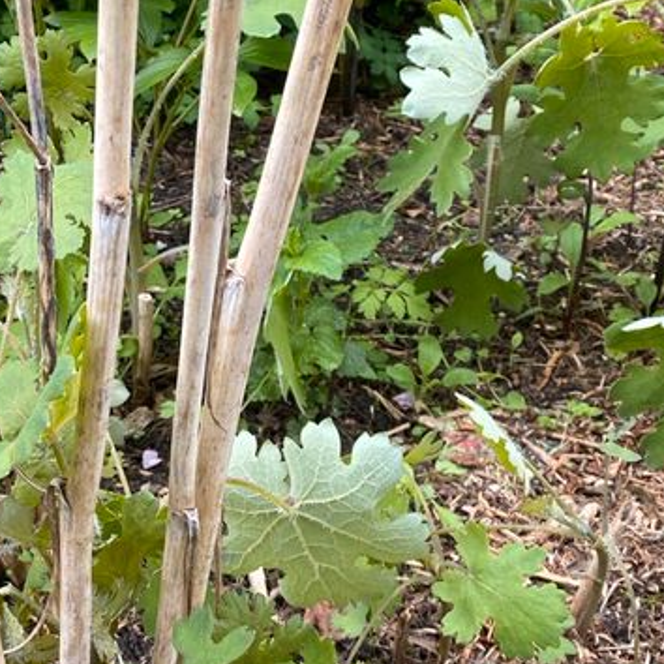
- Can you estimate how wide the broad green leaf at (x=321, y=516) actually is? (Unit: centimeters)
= 9.0
